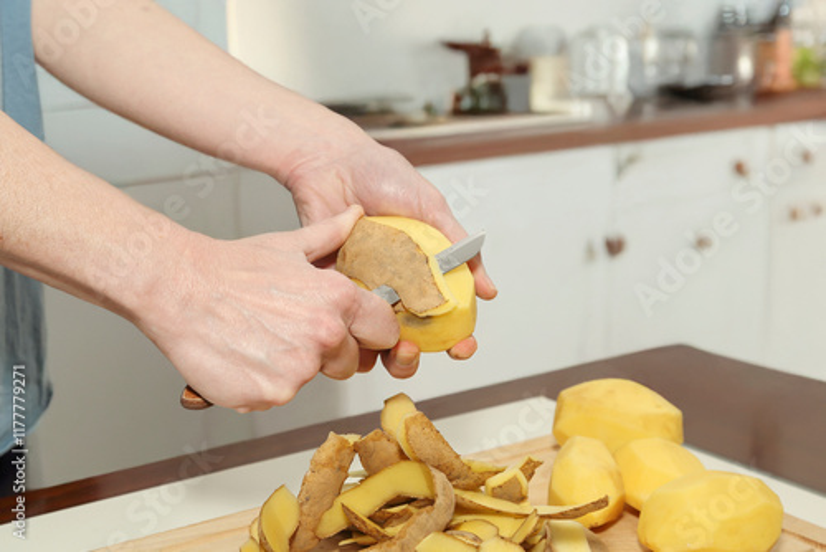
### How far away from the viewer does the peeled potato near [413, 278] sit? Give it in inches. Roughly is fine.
It's roughly 28 inches from the lens.

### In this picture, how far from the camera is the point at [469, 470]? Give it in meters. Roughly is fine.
It's about 0.70 meters away.

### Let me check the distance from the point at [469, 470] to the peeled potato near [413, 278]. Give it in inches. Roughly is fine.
Close to 4 inches.

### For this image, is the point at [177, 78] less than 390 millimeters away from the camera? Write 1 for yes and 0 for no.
0

